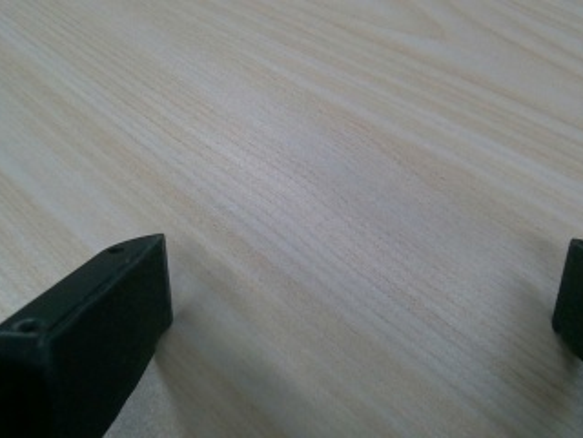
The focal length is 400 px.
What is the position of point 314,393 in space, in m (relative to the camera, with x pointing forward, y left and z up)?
(0.089, -0.005, -0.039)

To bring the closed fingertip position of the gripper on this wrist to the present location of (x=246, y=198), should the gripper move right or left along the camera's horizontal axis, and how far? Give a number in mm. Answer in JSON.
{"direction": "left", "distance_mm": 30}

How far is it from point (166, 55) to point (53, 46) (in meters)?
0.042

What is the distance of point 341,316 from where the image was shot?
9.6cm

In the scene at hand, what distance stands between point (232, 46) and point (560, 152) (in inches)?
4.50

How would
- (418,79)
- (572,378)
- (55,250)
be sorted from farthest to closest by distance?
(418,79), (55,250), (572,378)

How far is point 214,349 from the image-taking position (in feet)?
0.313

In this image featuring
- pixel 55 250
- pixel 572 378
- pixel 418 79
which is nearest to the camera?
pixel 572 378

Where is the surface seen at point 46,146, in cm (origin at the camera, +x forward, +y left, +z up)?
(12.7, 7.5, 2.2)

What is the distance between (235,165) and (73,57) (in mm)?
77

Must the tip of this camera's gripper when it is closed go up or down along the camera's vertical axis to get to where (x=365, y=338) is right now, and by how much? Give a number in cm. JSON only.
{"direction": "down", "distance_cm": 2.2}

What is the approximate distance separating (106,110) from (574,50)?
0.533 ft

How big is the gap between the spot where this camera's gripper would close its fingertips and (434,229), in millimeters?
23

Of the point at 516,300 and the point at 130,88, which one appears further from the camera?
the point at 130,88

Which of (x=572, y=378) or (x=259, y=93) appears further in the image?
(x=259, y=93)

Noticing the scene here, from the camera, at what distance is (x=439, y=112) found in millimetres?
123

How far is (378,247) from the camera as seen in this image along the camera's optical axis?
10.4 cm

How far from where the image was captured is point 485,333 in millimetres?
92

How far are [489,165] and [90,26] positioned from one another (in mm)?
149

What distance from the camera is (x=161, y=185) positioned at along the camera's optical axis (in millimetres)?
118

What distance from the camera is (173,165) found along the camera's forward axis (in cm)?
12.1

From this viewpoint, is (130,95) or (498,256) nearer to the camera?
(498,256)

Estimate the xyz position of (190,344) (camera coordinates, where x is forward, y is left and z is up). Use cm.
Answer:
(9.6, 2.4, -3.0)

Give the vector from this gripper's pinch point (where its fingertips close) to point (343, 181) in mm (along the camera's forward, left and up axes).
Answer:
(3, 2, 17)

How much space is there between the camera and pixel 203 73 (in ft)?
0.451

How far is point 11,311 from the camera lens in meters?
0.102

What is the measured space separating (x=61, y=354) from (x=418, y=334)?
0.073m
